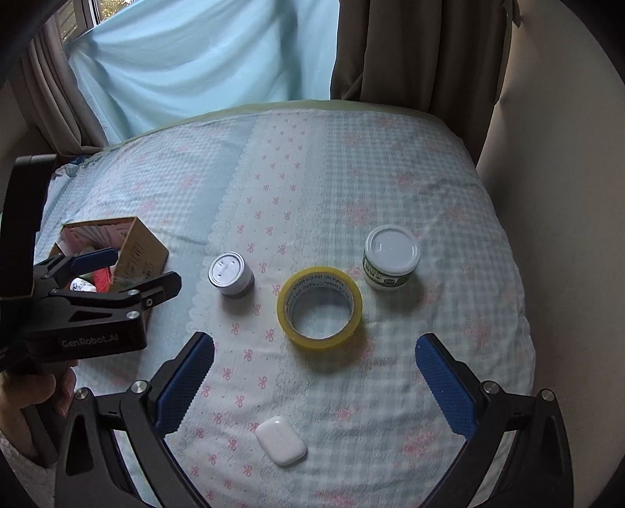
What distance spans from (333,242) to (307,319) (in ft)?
0.365

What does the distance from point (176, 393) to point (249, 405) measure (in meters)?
0.205

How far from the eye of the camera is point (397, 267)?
0.251m

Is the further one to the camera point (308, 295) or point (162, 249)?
point (162, 249)

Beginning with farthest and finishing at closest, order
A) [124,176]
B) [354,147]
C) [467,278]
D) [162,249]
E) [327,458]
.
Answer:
1. [124,176]
2. [354,147]
3. [162,249]
4. [467,278]
5. [327,458]

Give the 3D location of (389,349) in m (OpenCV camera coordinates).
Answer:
(0.088, 0.094, 0.257)

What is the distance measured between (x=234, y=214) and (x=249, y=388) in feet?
0.859

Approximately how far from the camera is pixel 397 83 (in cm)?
48.3

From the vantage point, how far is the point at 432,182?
0.370m

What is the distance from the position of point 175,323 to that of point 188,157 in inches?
15.48

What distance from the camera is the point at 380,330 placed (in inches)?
10.59

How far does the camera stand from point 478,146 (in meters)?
0.518

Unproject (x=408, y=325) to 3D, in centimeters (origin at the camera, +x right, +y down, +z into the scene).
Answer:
(11.4, 6.8, 26.6)

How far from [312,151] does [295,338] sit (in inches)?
13.87

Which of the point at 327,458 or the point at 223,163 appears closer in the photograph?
the point at 327,458

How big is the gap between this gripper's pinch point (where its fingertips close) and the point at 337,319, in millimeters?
157

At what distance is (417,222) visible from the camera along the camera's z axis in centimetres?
33.2

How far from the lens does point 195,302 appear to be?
0.309 meters

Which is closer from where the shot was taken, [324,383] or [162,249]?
[324,383]

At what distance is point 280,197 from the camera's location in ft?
1.233

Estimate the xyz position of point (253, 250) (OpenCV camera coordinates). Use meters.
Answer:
(-0.085, -0.025, 0.335)

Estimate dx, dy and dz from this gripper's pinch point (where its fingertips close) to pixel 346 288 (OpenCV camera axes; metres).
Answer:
(0.036, -0.014, 0.137)

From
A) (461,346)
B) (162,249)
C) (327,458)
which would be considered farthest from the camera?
(162,249)

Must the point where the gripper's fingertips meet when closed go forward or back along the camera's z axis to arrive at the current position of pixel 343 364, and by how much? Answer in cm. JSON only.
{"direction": "forward", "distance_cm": 12.6}

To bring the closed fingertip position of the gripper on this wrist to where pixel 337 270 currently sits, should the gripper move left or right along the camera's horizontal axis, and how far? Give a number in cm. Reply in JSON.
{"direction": "right", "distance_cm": 2.6}

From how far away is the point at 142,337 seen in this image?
10.4 cm

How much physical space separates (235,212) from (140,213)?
0.243 meters
